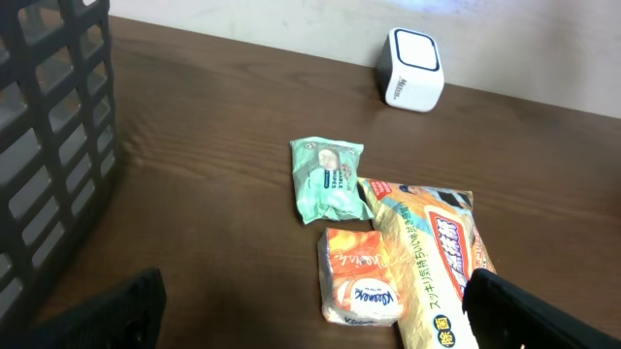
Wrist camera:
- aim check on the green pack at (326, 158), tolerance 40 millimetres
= no
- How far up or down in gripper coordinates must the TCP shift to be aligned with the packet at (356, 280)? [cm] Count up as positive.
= -10.1
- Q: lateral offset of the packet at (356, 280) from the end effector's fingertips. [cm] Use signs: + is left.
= -3.3
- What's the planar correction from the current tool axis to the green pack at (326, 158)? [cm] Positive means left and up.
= [-1.4, -5.3]
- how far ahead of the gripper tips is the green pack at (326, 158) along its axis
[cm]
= 22.3
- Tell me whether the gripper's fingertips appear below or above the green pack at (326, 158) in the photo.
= below
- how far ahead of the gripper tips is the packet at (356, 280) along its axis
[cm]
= 10.5
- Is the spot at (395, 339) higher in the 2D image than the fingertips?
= no
